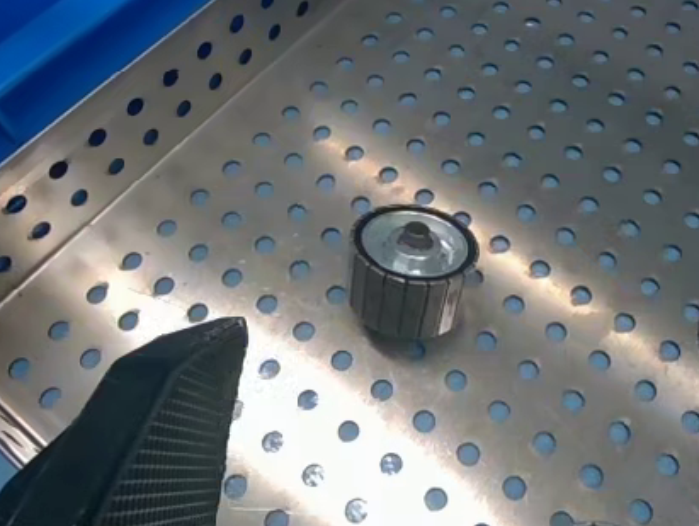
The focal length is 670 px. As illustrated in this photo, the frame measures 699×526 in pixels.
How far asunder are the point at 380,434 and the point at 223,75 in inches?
5.58

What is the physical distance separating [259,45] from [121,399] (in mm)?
209

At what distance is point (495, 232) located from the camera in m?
0.234

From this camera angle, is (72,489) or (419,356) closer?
(72,489)

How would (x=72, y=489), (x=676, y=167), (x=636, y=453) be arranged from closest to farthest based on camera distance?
(x=72, y=489), (x=636, y=453), (x=676, y=167)

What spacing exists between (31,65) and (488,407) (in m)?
0.163

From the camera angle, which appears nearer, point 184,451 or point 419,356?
point 184,451

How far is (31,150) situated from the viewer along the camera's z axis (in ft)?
0.660

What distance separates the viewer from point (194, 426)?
0.082 meters

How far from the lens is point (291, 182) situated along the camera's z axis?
24.5 cm

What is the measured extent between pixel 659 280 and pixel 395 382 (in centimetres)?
9.7

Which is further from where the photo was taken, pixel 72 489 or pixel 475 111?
pixel 475 111

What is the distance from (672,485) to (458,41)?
0.186 m

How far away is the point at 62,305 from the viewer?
226mm

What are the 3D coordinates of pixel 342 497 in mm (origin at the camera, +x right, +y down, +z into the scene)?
(-2, 68, 197)

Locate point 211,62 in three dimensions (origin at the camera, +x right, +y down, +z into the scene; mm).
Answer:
(-49, -71, 243)

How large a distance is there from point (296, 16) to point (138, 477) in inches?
9.19

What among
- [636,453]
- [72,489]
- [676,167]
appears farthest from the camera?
[676,167]

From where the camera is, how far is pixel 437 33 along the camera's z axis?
0.280m

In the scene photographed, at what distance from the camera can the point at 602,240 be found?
9.12 inches

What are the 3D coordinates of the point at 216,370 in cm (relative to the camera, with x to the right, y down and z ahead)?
(-1.8, 1.4, 9.1)

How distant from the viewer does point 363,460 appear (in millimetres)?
201

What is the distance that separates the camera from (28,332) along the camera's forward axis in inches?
8.72
